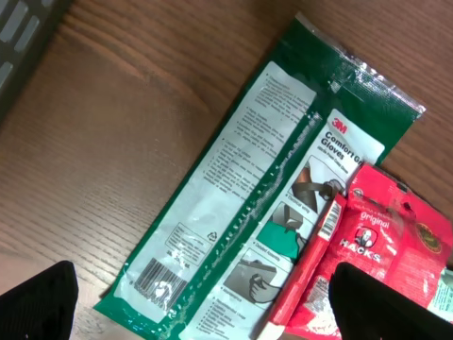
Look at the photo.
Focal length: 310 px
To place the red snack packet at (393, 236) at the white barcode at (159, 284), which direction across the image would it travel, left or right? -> left
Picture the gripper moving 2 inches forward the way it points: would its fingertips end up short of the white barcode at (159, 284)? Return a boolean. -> true
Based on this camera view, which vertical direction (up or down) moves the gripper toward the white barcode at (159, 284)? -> down
